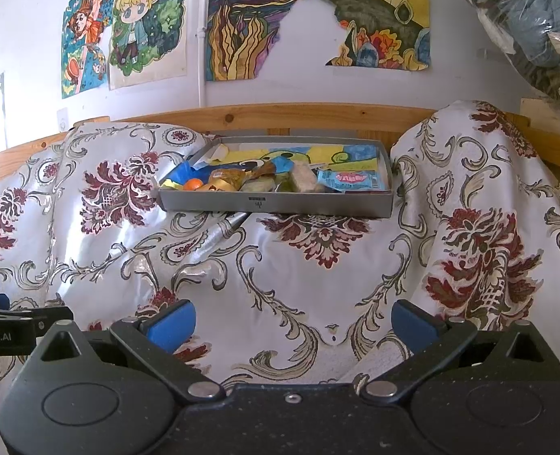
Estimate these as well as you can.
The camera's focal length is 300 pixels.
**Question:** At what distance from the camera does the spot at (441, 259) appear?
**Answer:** 10.4 inches, roughly.

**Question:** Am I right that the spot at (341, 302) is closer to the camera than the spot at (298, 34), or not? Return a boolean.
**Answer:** true

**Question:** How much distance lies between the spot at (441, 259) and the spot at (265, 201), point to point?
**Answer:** Around 9.6 inches.

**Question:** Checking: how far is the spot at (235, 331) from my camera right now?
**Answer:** Estimated at 11.5 inches.

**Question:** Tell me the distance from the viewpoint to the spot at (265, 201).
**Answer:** About 16.4 inches from the camera.

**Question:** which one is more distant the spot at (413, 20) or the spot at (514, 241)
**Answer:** It's the spot at (413, 20).

